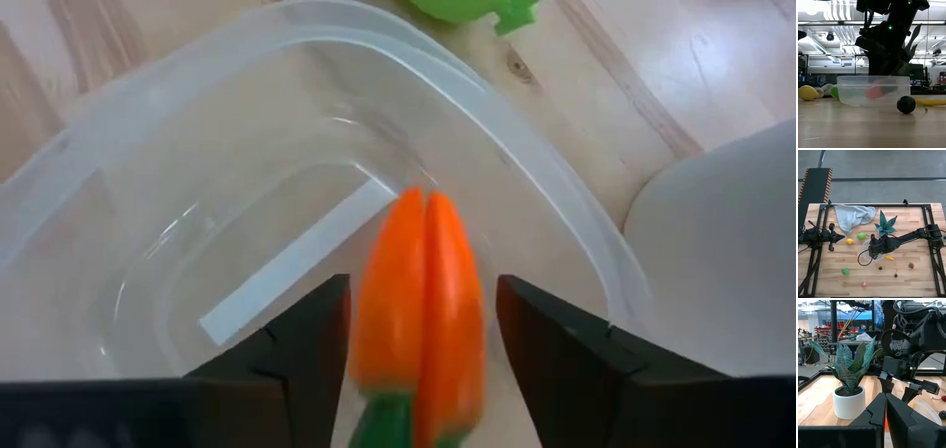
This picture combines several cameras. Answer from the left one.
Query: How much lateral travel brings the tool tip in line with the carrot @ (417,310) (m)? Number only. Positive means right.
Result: -0.005
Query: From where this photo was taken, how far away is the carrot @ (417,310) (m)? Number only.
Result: 0.108
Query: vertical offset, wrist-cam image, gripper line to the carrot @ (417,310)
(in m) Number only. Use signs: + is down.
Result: 0.004
